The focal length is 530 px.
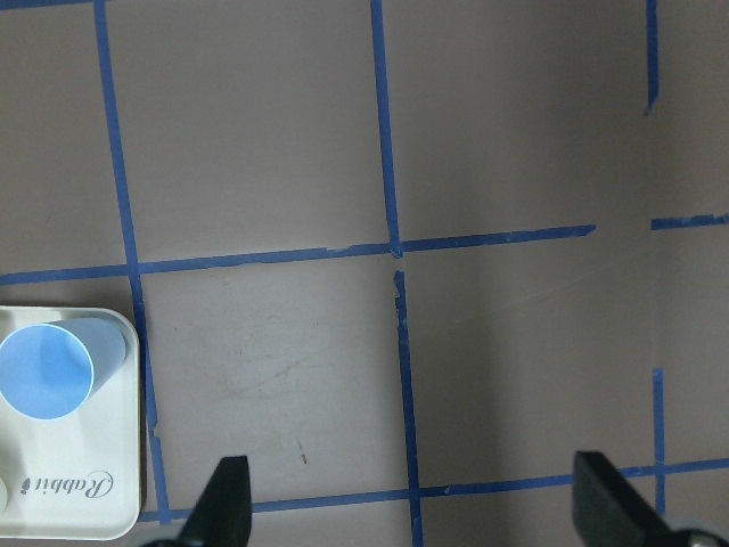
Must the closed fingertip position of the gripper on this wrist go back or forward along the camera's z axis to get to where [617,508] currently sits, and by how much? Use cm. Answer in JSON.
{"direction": "back", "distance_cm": 4.2}

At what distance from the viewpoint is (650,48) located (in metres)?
0.471

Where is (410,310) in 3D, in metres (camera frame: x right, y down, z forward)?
(0.038, 0.035, 0.490)

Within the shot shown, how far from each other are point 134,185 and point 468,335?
33.3 cm

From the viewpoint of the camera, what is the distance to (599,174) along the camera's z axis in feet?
1.580

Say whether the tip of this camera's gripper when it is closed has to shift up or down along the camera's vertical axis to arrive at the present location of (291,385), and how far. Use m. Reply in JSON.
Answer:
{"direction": "down", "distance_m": 0.048}

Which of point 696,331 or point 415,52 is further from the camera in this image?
point 696,331

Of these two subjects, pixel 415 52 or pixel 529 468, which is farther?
pixel 529 468

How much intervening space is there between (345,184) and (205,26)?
0.182 meters

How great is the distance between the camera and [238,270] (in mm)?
482

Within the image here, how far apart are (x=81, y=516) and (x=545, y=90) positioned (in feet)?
1.922

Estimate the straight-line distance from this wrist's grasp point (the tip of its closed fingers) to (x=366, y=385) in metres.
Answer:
0.340

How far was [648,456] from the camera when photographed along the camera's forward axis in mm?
512

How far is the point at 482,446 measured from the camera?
50.6 cm

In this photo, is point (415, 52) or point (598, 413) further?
point (598, 413)

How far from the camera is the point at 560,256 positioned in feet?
1.604

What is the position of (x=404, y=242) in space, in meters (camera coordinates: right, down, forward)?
(0.032, -0.028, 0.483)

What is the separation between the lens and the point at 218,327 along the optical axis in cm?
48.7

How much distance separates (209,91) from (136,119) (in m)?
0.069

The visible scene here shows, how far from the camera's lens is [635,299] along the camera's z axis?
49.5 cm

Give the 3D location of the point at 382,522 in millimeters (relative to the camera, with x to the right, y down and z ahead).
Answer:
(12, 243, 512)

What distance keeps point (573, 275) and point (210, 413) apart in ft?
1.194

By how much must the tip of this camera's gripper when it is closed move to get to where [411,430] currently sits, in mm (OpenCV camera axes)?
(28, 92, 342)

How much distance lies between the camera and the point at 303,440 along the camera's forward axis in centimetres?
50.1

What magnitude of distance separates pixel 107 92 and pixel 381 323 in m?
0.318
